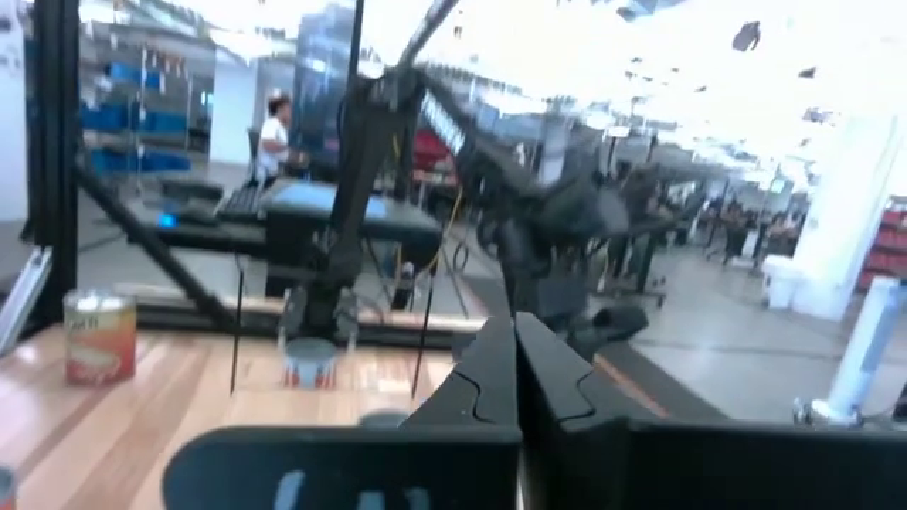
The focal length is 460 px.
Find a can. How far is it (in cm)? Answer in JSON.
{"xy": [99, 310], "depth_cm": 51.2}
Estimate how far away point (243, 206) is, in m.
1.26
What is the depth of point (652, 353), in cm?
337.1
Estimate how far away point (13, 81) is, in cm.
309.7
